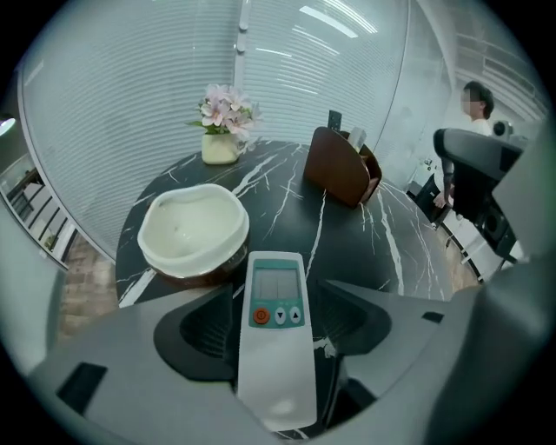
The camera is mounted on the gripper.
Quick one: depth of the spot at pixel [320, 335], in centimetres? Roughly 10.1 centimetres.
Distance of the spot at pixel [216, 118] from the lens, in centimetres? It's roughly 21.9 centimetres from the lens.
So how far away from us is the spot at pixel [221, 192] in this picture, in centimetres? Around 12.5 centimetres.
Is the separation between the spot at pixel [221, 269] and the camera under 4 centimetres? no
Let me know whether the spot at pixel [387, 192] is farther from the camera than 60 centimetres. no
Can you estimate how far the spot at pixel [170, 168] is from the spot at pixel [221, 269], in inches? Straight line: 14.8 inches.
